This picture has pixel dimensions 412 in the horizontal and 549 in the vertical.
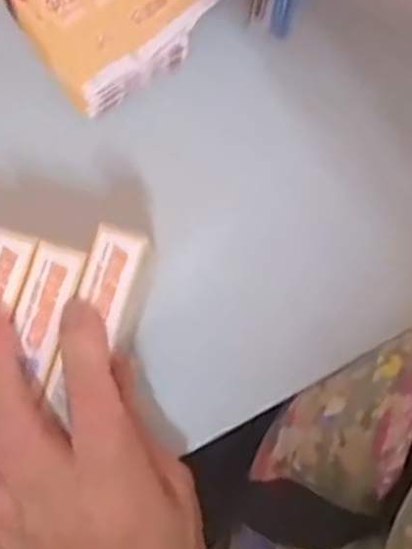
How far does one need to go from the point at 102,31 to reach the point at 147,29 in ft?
0.074

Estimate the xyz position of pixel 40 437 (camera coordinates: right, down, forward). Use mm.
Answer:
(-59, 58, 273)

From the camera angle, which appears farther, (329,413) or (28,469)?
(329,413)

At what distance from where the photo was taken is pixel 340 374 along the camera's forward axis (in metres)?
0.350

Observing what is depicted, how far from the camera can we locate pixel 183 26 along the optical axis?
374 mm

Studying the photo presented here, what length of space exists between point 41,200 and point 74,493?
14.9 cm

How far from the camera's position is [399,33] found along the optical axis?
0.387 metres

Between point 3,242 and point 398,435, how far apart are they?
0.177 metres

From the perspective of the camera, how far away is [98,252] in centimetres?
30.0

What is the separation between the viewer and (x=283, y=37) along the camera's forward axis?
38.6cm

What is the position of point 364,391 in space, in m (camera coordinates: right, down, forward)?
(0.070, 0.051, 0.329)

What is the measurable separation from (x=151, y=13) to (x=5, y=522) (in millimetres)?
247

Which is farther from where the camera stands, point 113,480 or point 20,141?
point 20,141

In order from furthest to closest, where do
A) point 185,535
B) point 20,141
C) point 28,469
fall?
point 20,141
point 185,535
point 28,469

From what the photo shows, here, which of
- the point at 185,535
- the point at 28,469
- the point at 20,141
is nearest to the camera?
the point at 28,469

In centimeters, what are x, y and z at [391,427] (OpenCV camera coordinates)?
(7.6, 6.3, 30.6)

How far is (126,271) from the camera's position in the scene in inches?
11.80

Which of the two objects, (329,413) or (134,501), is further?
(329,413)

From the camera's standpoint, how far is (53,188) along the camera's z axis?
36.9 cm

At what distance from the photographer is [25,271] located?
0.989 feet

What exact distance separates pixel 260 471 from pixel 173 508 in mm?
57

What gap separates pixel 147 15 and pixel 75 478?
229 millimetres

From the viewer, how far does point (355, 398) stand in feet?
1.083
